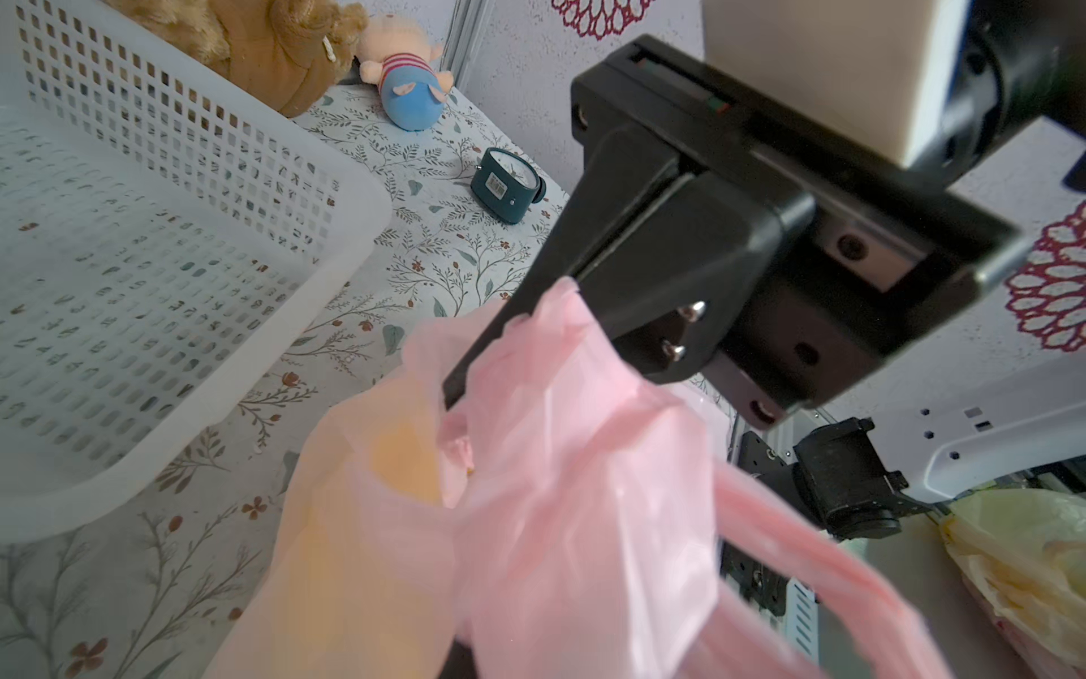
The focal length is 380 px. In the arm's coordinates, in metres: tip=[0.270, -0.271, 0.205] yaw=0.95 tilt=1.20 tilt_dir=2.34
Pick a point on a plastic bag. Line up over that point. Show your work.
Plastic bag: at (556, 578)
Where the gripper would land: (383, 621)
Error right in the image: about -0.012 m, ignoring height (the point only appears right of the landing spot because of the viewpoint)
Error up in the image: about -0.012 m, ignoring height (the point only appears above the landing spot because of the viewpoint)
Image right, in the arm's axes = (cos(yaw), sin(yaw)) = (cos(0.95), sin(0.95)) = (0.582, 0.813)
Image up, in the arm's axes = (-sin(yaw), cos(yaw)) = (-0.813, 0.582)
Move = error right * image right + error up * image up = -0.012 * (0.582, 0.813) + (-0.012) * (-0.813, 0.582) = (0.003, -0.017) m
New position = tip + move = (0.270, -0.271) + (0.003, -0.017) = (0.273, -0.288) m
Distance to move = sqrt(0.003^2 + (-0.017)^2) = 0.017 m
Lined up before moving (within 0.02 m)? 0.017 < 0.02, so yes
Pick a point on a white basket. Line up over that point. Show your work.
White basket: at (190, 224)
Where the gripper would land: (383, 621)
Error right in the image: about -0.213 m
Error up in the image: about 0.247 m
Image right, in the arm's axes = (cos(yaw), sin(yaw)) = (cos(0.95), sin(0.95)) = (0.582, 0.813)
Image up, in the arm's axes = (-sin(yaw), cos(yaw)) = (-0.813, 0.582)
Move = error right * image right + error up * image up = -0.213 * (0.582, 0.813) + 0.247 * (-0.813, 0.582) = (-0.325, -0.029) m
New position = tip + move = (0.270, -0.271) + (-0.325, -0.029) = (-0.055, -0.300) m
Distance to move = sqrt((-0.325)^2 + (-0.029)^2) = 0.326 m
Lined up before moving (within 0.02 m)? 0.326 >= 0.02, so no
